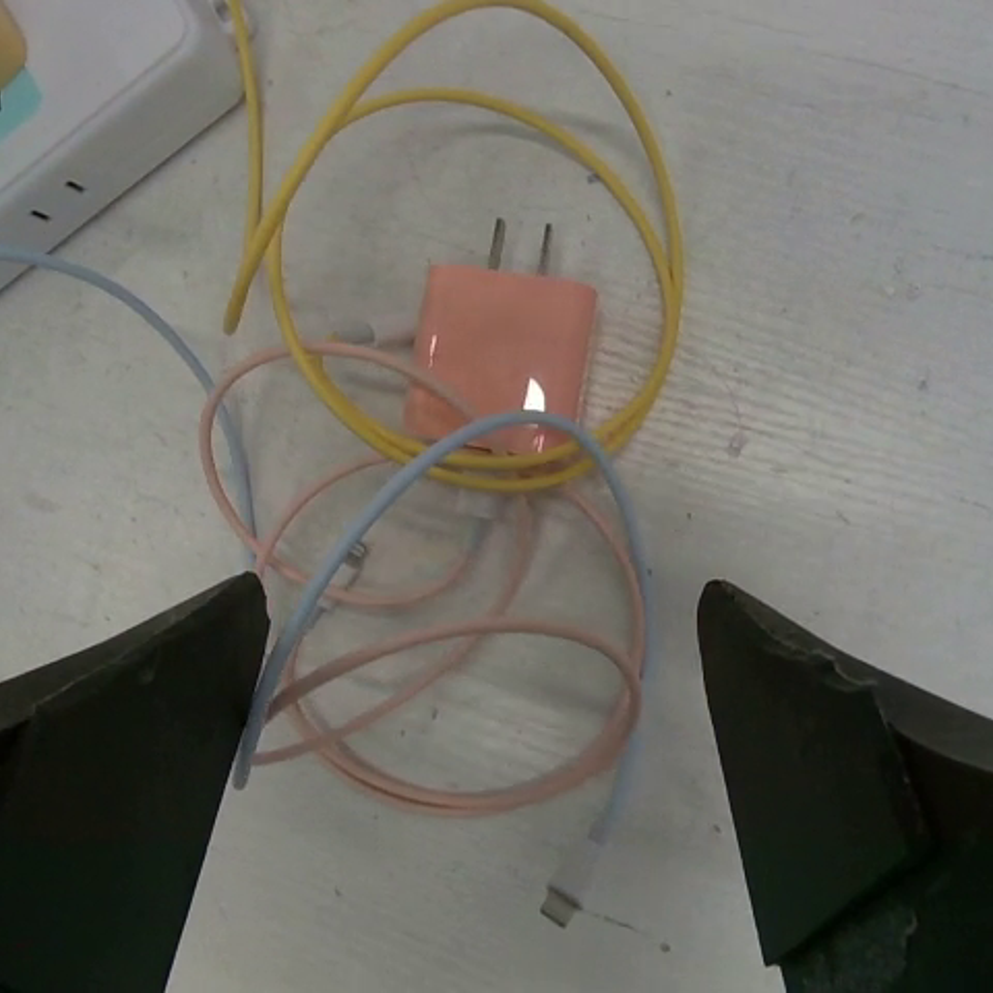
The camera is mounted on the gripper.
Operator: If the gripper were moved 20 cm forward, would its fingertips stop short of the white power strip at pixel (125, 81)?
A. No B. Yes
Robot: A
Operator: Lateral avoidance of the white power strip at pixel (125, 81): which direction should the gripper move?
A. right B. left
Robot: A
